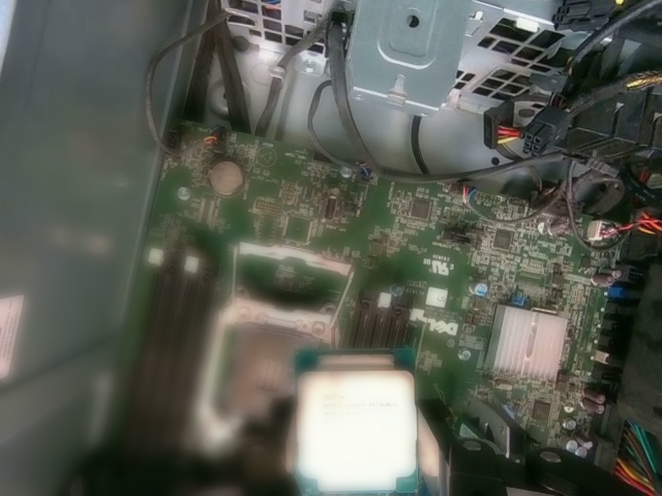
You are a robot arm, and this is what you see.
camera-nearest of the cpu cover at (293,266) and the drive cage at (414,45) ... The drive cage
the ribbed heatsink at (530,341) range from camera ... 260 mm
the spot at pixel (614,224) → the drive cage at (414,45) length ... 198 mm
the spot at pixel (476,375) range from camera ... 267 mm
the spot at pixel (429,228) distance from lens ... 263 mm
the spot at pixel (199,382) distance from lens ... 251 mm
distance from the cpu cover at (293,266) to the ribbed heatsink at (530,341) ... 158 mm
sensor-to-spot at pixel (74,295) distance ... 183 mm
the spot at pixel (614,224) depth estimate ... 275 mm
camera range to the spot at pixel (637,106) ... 197 mm
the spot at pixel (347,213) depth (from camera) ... 257 mm
